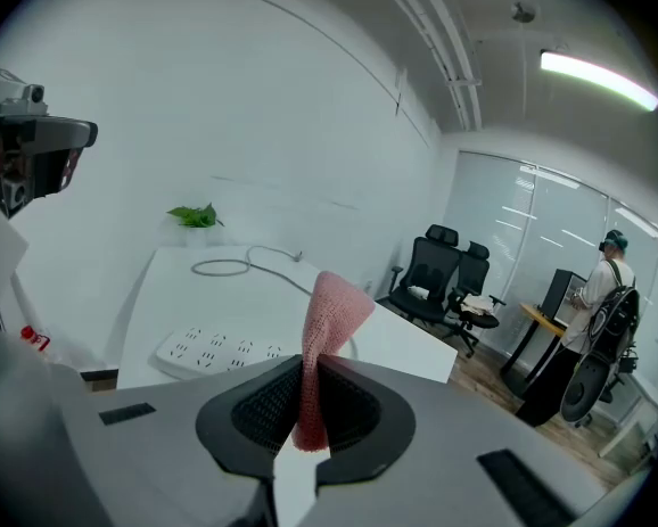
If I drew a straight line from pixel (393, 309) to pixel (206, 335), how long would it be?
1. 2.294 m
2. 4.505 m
1. 2.294 m
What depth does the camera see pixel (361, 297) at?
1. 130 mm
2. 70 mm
1. 130 mm
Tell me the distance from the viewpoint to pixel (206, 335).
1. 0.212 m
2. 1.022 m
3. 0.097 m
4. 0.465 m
1. 0.212 m
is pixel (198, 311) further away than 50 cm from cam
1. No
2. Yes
1. No
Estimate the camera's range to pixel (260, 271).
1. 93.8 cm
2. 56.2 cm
2. 56.2 cm
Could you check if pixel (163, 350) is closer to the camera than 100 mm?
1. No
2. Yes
1. No
